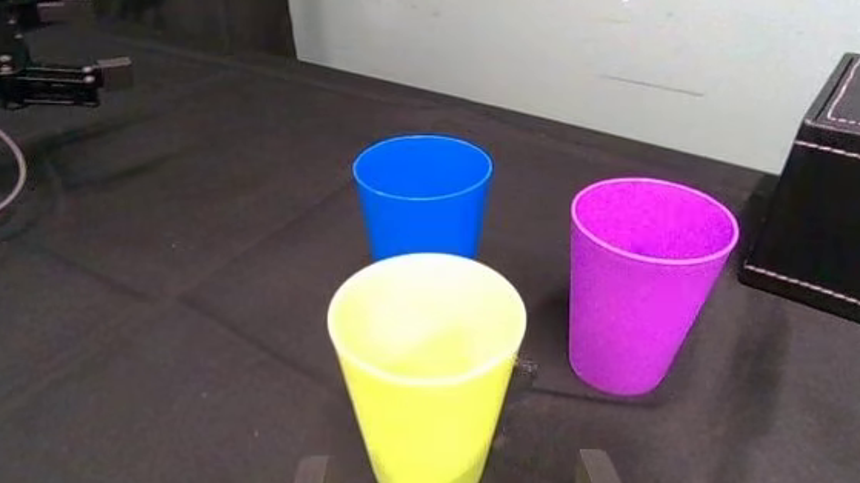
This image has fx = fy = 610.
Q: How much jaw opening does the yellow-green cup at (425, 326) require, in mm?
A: 56 mm
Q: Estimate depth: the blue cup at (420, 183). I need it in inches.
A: 12.4 in
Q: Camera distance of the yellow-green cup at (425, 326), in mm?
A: 235 mm
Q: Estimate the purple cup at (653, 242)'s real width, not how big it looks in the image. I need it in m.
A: 0.053 m
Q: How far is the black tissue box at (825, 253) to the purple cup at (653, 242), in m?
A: 0.100 m
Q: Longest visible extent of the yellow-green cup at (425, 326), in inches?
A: 3.5 in
